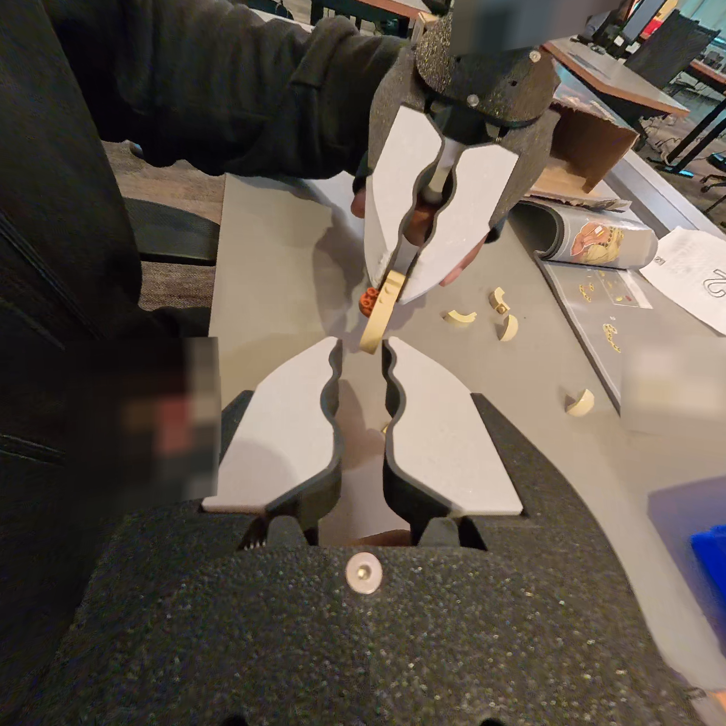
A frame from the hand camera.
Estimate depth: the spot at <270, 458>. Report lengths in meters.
Approx. 0.073 m

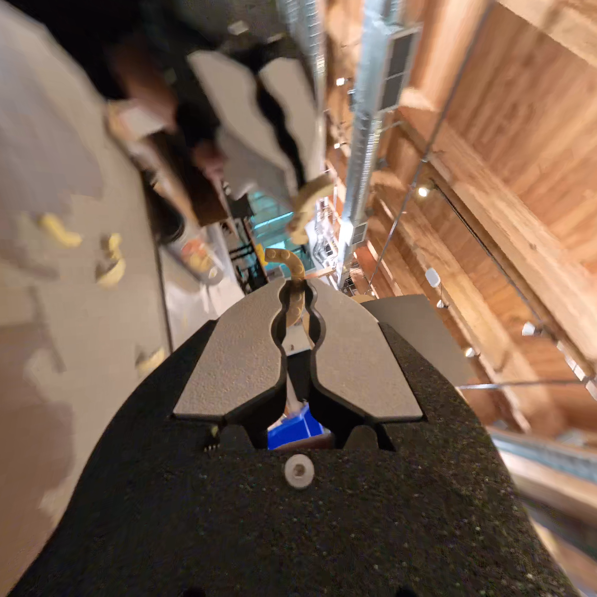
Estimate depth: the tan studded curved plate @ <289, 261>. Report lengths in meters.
Approx. 0.144 m

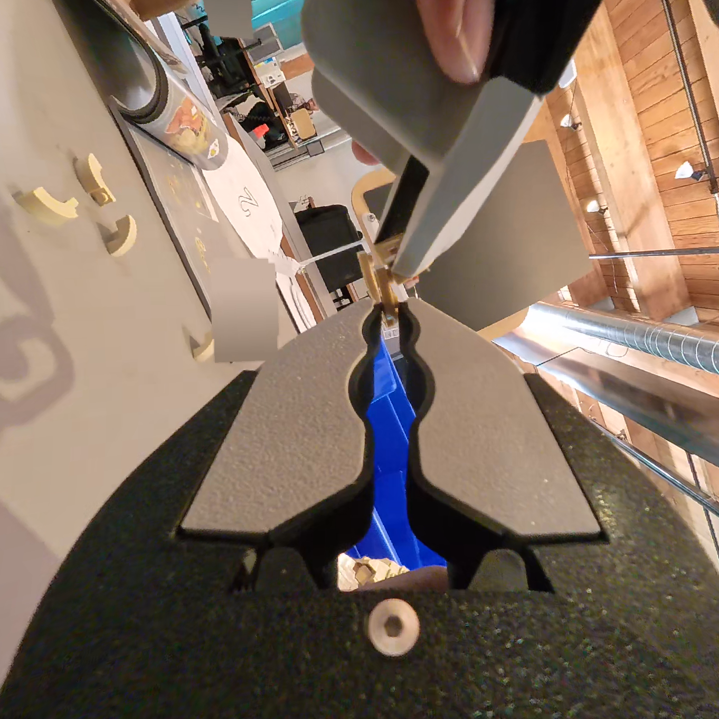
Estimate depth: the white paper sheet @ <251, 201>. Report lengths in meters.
Approx. 0.547 m

